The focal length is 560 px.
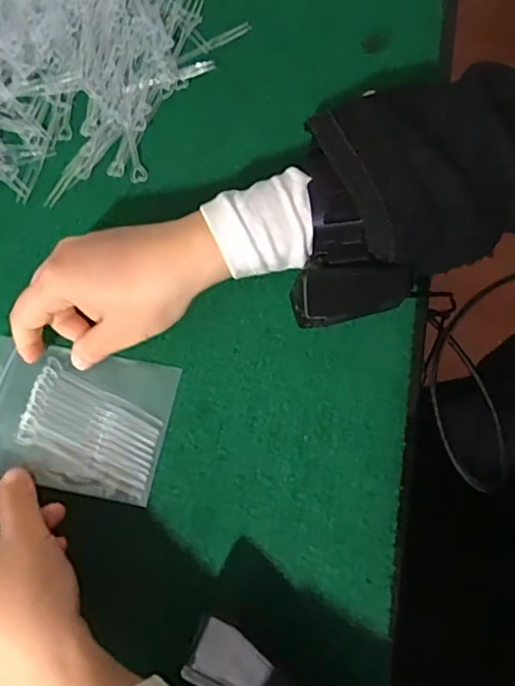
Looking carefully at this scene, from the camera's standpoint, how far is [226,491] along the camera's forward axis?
0.35 m

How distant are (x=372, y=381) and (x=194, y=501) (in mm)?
127

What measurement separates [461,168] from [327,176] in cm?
7.7

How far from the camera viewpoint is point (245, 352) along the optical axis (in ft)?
1.19

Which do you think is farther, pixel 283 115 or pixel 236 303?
pixel 283 115

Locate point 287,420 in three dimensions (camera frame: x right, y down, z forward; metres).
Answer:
(0.019, 0.046, 0.351)

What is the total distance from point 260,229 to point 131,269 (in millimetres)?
74

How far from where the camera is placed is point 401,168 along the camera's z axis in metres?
0.30

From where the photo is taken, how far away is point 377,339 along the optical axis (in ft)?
1.16

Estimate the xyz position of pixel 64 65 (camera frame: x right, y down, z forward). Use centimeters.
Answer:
(-15.0, -21.7, 42.1)

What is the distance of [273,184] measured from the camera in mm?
317

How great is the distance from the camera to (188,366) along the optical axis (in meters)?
0.37

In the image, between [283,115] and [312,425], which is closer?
[312,425]

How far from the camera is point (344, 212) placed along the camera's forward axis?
0.31 m

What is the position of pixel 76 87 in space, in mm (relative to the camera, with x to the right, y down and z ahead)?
(-139, -198, 419)

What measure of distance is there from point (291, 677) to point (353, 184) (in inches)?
10.11

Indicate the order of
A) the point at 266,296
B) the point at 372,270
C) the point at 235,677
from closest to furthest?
the point at 235,677, the point at 372,270, the point at 266,296

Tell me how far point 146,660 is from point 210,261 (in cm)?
20.4

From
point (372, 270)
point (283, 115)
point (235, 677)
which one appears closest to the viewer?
point (235, 677)

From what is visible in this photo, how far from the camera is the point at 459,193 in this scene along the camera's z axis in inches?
11.84

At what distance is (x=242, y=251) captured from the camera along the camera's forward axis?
30.9cm

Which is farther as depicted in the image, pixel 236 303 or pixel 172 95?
pixel 172 95

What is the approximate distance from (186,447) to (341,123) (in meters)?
0.22
